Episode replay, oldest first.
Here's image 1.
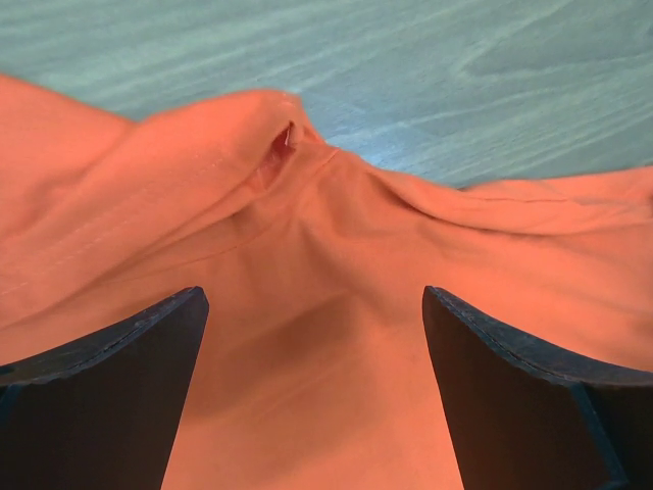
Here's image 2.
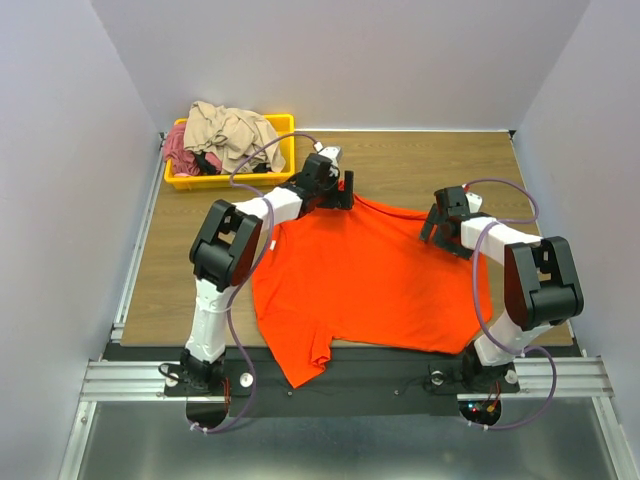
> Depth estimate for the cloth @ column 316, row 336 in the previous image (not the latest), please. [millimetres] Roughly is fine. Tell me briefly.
184 millimeters, roughly.
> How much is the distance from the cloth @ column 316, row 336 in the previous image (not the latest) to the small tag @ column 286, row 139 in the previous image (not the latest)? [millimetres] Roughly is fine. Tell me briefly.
Looks like 89 millimeters.
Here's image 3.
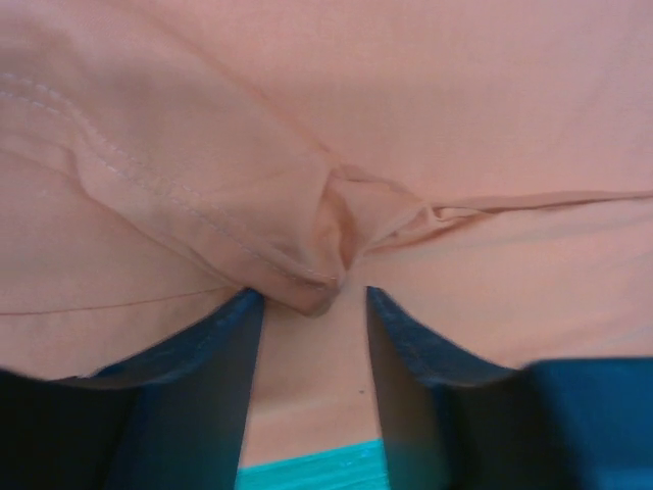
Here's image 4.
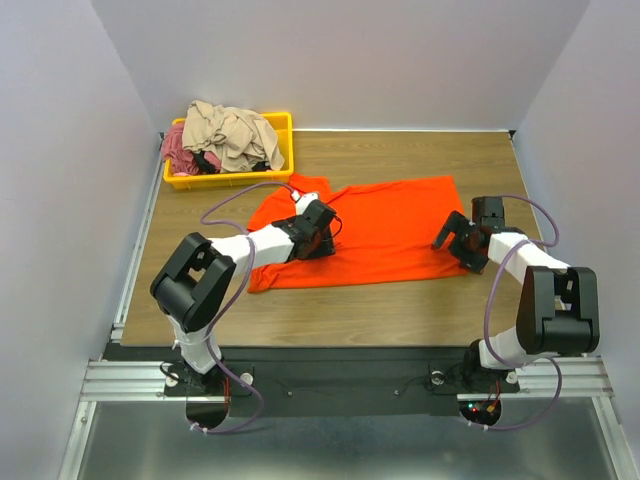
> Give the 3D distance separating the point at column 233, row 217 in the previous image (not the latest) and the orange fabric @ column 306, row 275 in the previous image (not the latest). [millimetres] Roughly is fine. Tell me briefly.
35 millimeters
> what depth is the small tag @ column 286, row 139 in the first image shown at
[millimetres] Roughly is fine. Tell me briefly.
About 170 millimeters from the camera.
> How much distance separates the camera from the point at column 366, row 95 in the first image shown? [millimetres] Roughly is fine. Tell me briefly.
186 millimeters.
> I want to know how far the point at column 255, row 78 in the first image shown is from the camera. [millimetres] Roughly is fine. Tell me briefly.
Maybe 171 millimeters.
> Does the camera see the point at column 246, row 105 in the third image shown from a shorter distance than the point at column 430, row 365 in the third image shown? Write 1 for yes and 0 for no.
0
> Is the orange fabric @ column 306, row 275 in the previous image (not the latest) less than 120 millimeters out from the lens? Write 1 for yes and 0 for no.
0
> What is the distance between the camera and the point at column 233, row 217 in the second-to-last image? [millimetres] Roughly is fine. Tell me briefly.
Around 139 millimeters.
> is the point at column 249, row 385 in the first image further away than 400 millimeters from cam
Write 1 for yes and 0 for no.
0
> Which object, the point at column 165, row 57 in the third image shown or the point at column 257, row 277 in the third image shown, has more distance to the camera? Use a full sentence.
The point at column 257, row 277 in the third image shown sits farther back.
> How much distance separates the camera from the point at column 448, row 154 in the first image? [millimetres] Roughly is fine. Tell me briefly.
Roughly 201 millimeters.
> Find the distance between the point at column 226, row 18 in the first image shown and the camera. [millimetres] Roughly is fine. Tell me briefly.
Depth: 167 millimeters.
